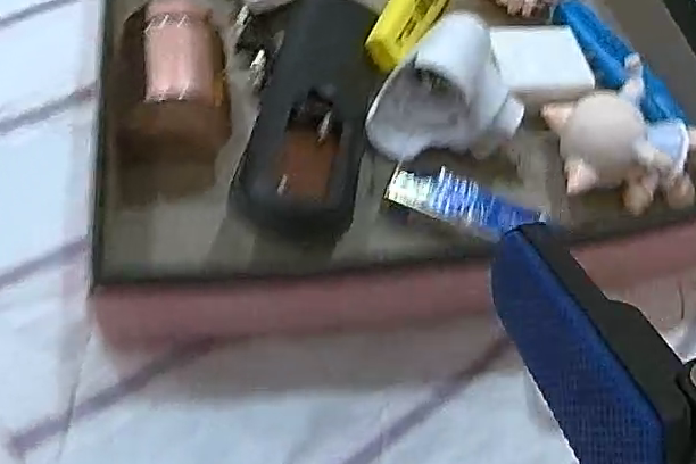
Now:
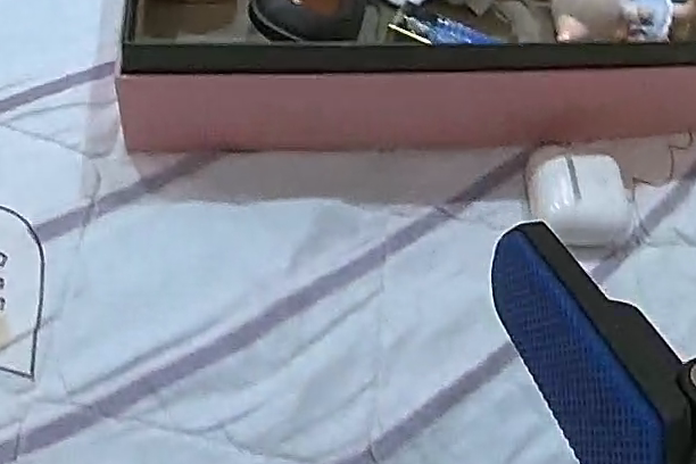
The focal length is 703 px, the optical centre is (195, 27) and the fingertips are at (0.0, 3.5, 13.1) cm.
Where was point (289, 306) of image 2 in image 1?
out of view
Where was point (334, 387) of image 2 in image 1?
out of view
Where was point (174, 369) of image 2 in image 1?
out of view
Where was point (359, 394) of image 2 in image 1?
out of view
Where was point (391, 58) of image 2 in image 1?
[387, 258]
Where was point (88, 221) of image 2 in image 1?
[68, 427]
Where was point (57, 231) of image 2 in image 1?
[36, 440]
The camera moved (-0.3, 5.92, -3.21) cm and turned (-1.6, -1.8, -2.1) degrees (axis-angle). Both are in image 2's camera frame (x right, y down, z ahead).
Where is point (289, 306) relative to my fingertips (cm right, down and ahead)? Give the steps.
Same point in image 1: out of view, so can't triangulate
Estimated depth ~ 22.3 cm
Right of the camera ~ 3.2 cm
Down from the camera ~ 9.4 cm
From the fingertips = (right, down, depth) - fingertips = (3.2, 9.4, 22.3) - (0.0, 3.5, 13.1) = (3.2, 5.9, 9.2) cm
Would closing now pinch that exact spot? no
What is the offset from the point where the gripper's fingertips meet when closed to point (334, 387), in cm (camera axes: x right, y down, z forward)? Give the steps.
Same point in image 1: out of view, so can't triangulate
Estimated depth ~ 20.3 cm
Right of the camera ~ 4.5 cm
Down from the camera ~ 11.6 cm
From the fingertips = (right, down, depth) - fingertips = (4.5, 11.6, 20.3) - (0.0, 3.5, 13.1) = (4.5, 8.1, 7.2) cm
Would closing now pinch that exact spot? no
